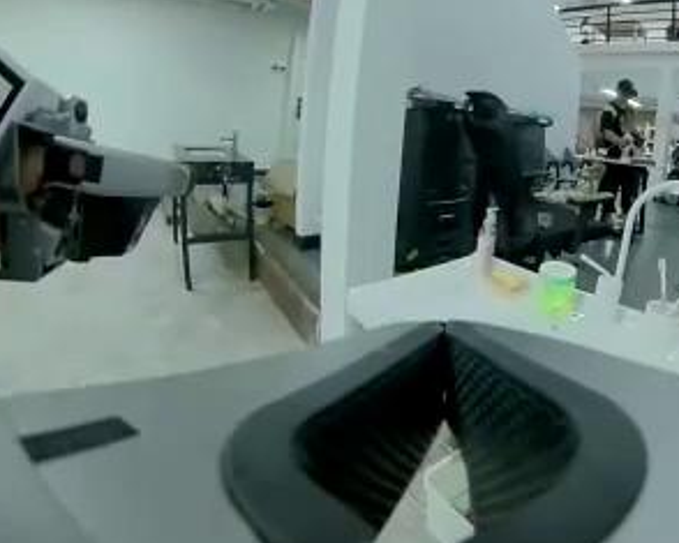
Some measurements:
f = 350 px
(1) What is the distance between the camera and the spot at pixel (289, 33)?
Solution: 14 feet
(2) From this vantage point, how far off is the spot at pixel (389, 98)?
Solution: 4 feet
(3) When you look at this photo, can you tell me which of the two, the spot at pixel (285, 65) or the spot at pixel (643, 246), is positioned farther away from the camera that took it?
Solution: the spot at pixel (285, 65)
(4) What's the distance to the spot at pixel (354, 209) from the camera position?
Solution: 4 feet
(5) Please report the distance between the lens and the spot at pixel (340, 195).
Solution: 4 feet
